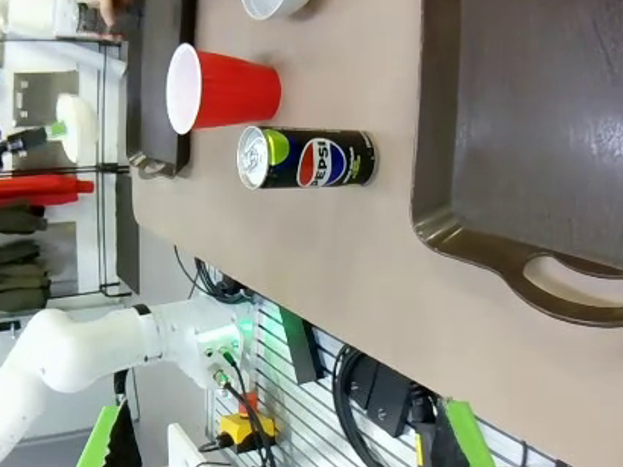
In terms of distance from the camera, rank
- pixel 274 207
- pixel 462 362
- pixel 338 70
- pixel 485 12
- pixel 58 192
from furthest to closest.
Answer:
pixel 58 192, pixel 274 207, pixel 338 70, pixel 462 362, pixel 485 12

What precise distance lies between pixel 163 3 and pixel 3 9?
3.975 meters

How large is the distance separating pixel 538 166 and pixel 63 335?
782mm

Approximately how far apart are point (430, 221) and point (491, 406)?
0.495 feet

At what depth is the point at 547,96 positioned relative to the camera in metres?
0.336

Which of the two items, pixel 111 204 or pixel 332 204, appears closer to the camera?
pixel 332 204

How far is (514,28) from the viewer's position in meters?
0.351

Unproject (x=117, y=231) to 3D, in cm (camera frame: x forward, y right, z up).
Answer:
(470.0, -171.9, 2.3)

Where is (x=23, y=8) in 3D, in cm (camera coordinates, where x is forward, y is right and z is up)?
(390.9, -236.6, 191.4)

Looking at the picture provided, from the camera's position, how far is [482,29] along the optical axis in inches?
14.73

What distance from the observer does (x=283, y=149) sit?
0.428 meters

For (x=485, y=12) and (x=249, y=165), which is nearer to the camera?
(x=485, y=12)

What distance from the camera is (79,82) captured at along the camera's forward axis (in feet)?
14.177

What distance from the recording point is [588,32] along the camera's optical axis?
0.995 ft

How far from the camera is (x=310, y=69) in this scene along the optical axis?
56.2 cm

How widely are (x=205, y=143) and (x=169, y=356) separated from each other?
16.83 inches

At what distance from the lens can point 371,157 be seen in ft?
1.593

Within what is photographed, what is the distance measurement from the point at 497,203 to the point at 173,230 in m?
0.661

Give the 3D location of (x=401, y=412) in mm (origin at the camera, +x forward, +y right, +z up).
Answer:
(674, 118, -228)

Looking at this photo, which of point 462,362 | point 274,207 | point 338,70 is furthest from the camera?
point 274,207

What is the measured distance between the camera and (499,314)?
0.389 meters

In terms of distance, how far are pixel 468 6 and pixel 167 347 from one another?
80.6 centimetres
